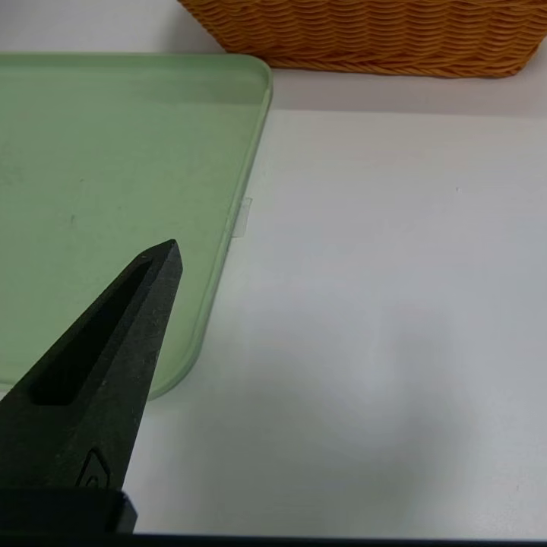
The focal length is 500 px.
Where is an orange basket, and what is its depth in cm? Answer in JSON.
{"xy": [452, 39], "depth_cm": 32.0}
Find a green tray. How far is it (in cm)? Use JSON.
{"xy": [36, 162], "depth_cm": 33.6}
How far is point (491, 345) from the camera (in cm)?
24.3
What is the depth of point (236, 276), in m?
0.276
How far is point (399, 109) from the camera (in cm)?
34.4
